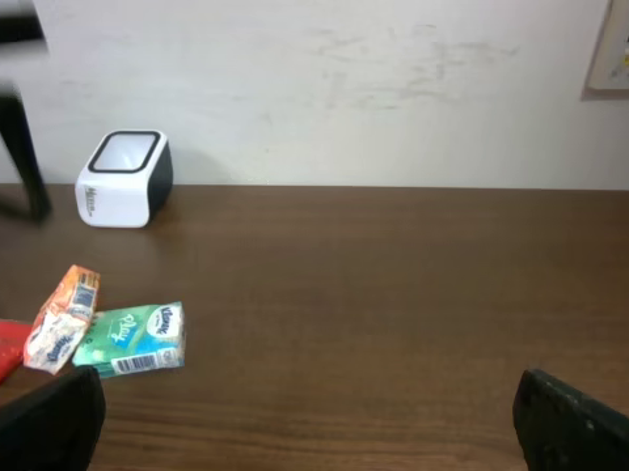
[INFO] the point at (269,254) distance to camera: 18in
[INFO] lens-to-point at (288,101) distance: 23in
[INFO] the point at (174,200) camera depth: 23in
[INFO] closest between the point at (283,33) and the point at (383,330): the point at (383,330)
[INFO] real distance the point at (269,254) to the point at (405,97): 11in
[INFO] estimated depth of the point at (405,97): 23in
